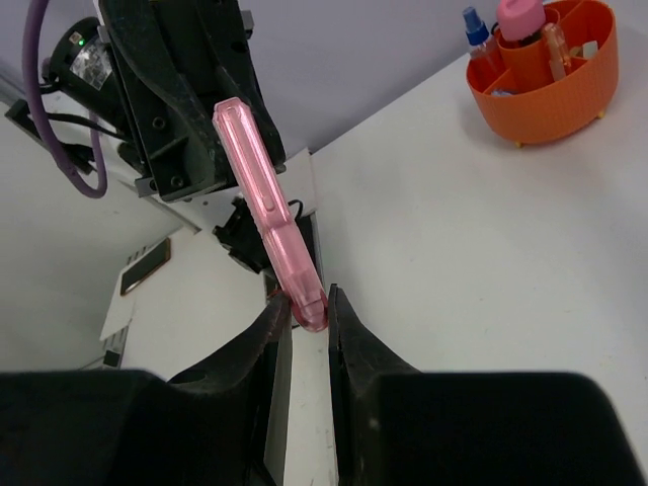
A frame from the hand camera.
(1) From the viewpoint of this shot, is point <570, 140> under 18 cm away? Answer yes or no.
Solution: No
(2) Camera-to-point <345, 352> range (centimetres)? Just the number.
Solution: 8.7
(3) Compute the depth of point <314, 72> in camera coordinates. Answer in centimetres. Just the number.
Solution: 67.5
(4) Please tell me the depth of point <587, 261> as seen from the camera. Answer in centimetres. Just the number.
Solution: 37.9
(5) How far back from the lens is point <219, 339> (centimetres)? Just the number.
Solution: 64.0
(6) Looking at this photo, what's the depth of point <379, 234> (centimetres)? Just the number.
Solution: 55.8
(7) Point <629, 180> — depth (centimetres)? Just the number.
Solution: 39.5
